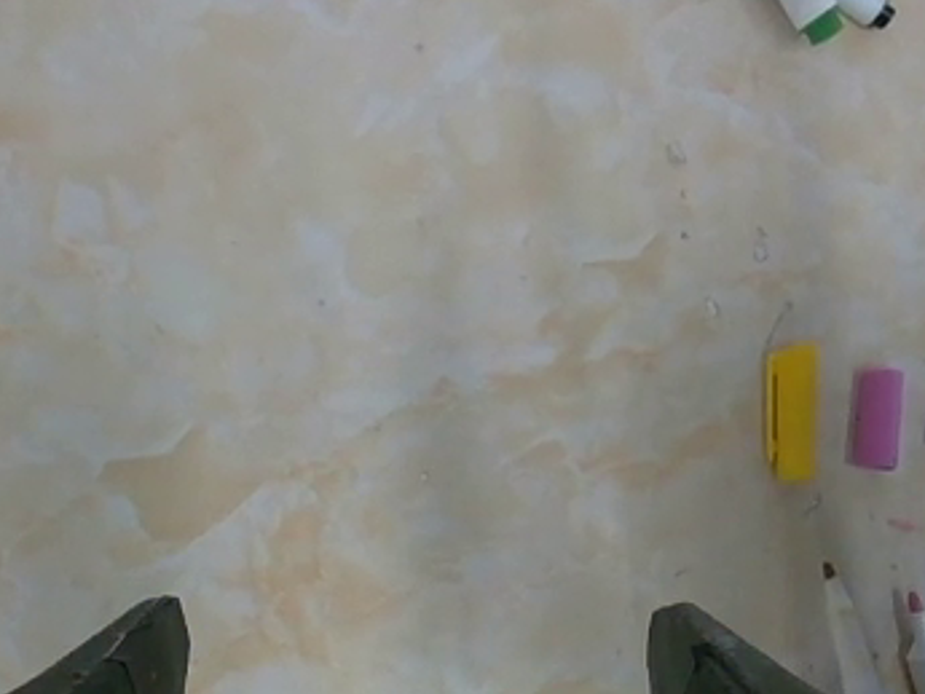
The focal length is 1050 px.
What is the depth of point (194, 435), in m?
0.29
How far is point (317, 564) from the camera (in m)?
0.29
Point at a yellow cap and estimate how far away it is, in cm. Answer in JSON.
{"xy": [792, 368], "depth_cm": 31.2}
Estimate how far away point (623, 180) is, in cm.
31.3
